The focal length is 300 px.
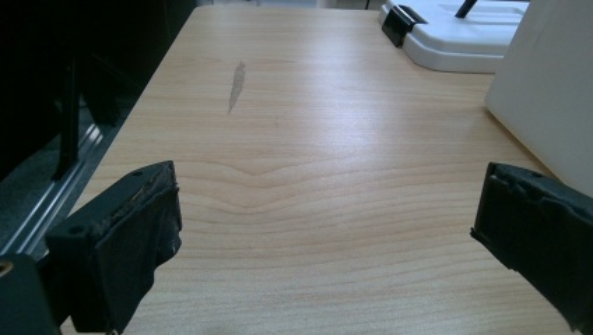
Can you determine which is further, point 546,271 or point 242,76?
point 242,76

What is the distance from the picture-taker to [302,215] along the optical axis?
0.153m

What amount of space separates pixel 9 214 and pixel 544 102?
1168 millimetres

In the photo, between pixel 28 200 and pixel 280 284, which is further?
pixel 28 200

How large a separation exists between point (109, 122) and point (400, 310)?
1267 mm

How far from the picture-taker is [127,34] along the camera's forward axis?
1.011 metres

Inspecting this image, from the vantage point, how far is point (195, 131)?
0.199 metres

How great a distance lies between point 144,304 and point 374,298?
0.090 meters

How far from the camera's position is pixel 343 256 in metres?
0.137

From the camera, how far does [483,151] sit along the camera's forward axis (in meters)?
0.204

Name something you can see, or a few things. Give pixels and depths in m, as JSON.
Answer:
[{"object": "lid", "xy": [453, 32], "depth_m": 0.293}, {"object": "box wall", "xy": [553, 90], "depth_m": 0.187}]

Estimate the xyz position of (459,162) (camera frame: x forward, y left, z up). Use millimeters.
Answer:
(193, -104, 3)

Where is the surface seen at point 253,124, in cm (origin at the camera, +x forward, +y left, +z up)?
(20.9, 3.0, 3.0)

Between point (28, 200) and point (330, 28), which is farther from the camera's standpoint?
point (28, 200)

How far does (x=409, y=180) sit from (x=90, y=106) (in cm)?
121.9

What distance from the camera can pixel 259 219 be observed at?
0.149 metres

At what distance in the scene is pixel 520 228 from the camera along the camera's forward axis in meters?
0.073

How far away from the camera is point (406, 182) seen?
176 mm
